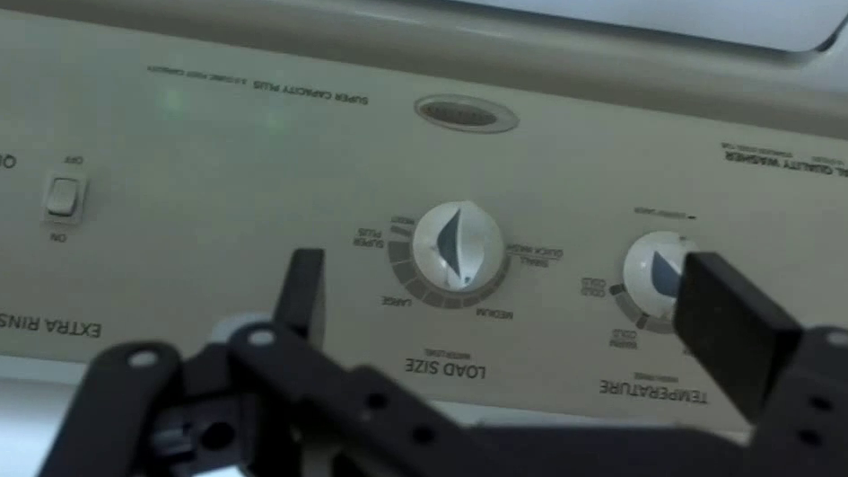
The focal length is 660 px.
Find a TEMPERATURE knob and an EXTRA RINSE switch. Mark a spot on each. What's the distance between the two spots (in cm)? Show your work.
TEMPERATURE knob: at (649, 272), depth ≈ 28.8 cm
EXTRA RINSE switch: at (64, 197), depth ≈ 27.1 cm
Gap across the image ≈ 25.0 cm
Depth gap = 28.8 - 27.1 = 1.7 cm
Distance = sqrt(gap across the image^2 + depth gap^2) = sqrt(25.0^2 + 1.7^2) = 25.1 cm
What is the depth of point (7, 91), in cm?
28.0
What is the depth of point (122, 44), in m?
0.294
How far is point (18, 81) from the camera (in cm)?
28.2
